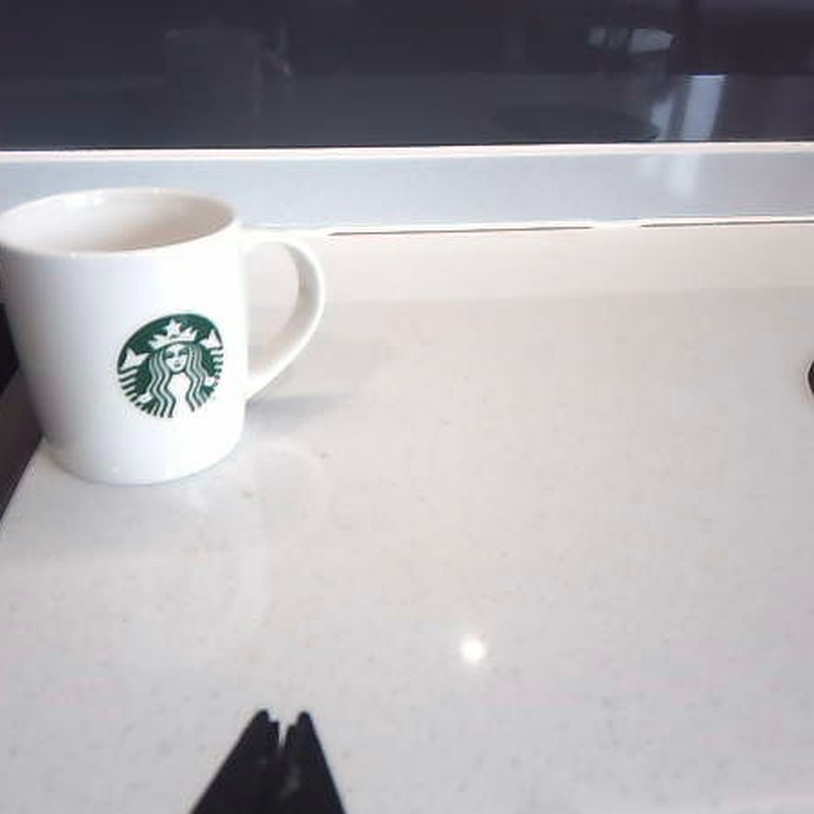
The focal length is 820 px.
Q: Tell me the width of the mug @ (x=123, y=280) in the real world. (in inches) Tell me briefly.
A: The mug @ (x=123, y=280) is approximately 5 in in width.
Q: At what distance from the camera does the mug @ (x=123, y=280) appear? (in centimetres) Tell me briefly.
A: The camera sees the mug @ (x=123, y=280) at a depth of 26 cm.
